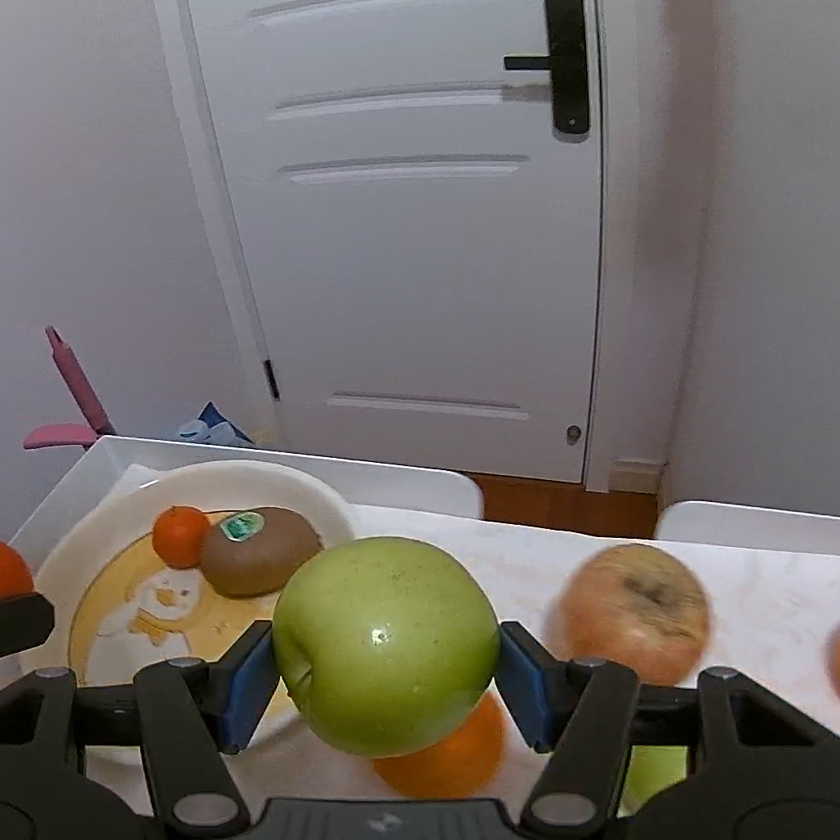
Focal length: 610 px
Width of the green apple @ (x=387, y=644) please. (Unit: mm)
46 mm
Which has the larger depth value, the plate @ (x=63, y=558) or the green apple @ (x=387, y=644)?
That would be the plate.
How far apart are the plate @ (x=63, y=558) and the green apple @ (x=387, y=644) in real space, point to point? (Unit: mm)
About 293 mm.
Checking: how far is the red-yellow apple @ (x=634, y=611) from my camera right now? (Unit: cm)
The camera is 22.9 cm from the red-yellow apple @ (x=634, y=611).
